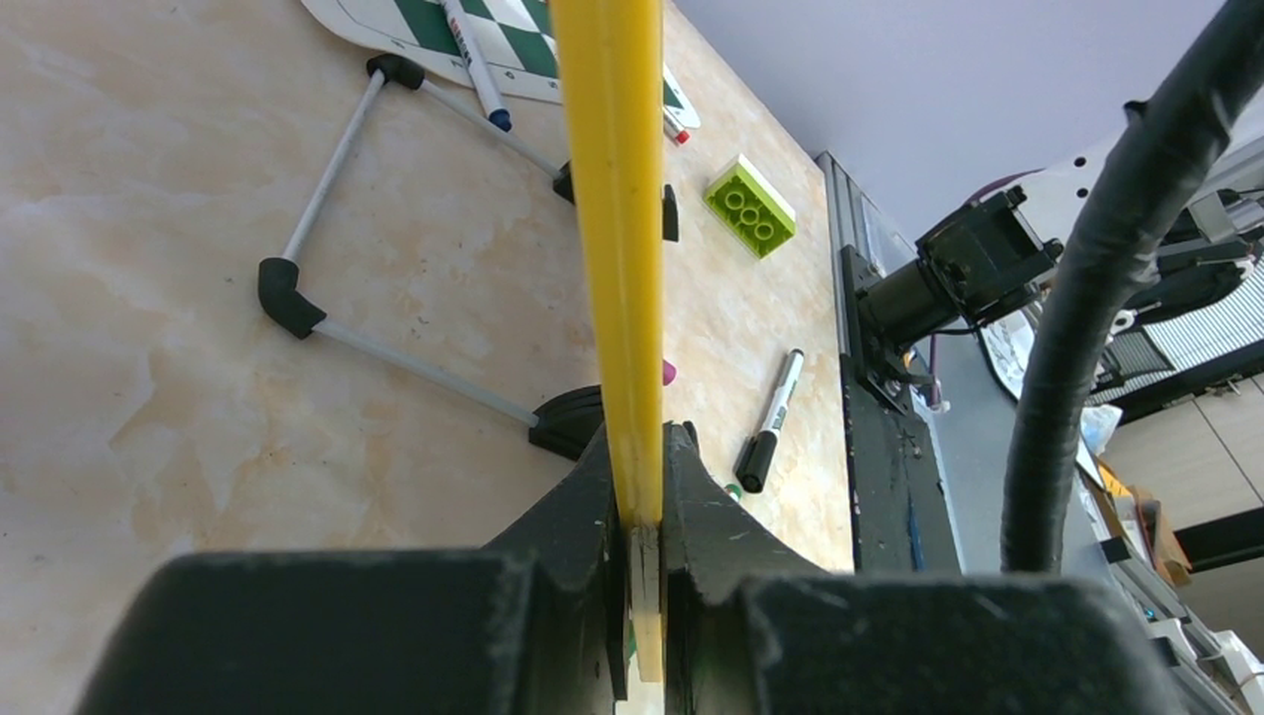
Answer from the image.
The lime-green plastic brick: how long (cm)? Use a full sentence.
The real-world length of the lime-green plastic brick comes to approximately 6.8cm.
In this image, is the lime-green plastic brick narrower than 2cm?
no
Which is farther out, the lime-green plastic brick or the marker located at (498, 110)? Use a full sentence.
As for the lime-green plastic brick and the marker located at (498, 110), the farther away is the lime-green plastic brick.
